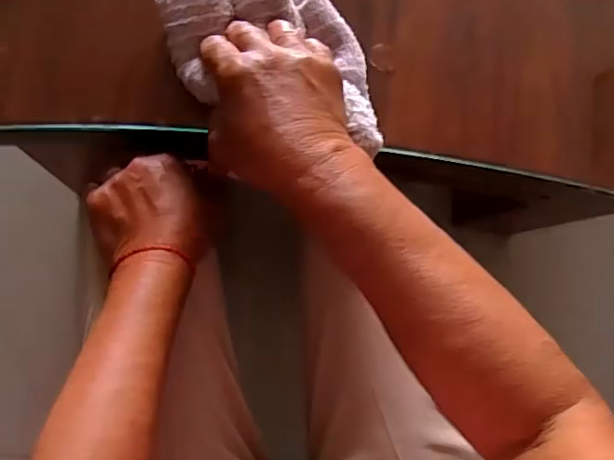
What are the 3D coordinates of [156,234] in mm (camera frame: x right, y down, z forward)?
(-102, 0, 381)

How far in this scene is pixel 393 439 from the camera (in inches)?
16.30

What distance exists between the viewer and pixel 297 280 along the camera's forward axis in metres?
0.477

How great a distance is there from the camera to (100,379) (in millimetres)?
290

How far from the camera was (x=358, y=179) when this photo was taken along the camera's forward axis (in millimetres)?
317

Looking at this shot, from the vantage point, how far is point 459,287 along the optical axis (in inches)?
11.80

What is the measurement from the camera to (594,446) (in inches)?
9.77

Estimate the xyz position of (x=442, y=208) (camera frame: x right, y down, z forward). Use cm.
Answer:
(22.8, -3.9, 96.0)

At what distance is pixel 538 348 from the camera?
0.285m

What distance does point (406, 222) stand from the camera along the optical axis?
313mm

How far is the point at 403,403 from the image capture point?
0.420 meters
